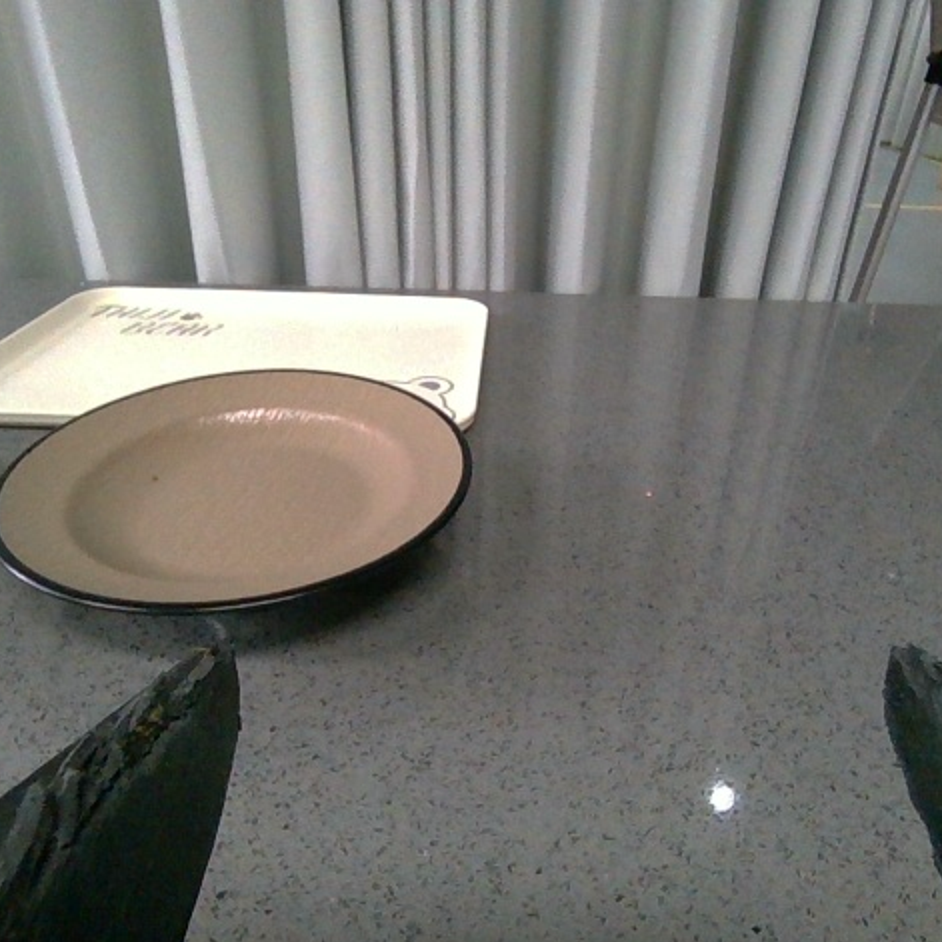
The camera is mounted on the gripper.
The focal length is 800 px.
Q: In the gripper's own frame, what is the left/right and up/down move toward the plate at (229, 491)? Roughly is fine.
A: Left by 14 cm, down by 14 cm
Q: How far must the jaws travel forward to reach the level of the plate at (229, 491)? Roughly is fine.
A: 29 cm
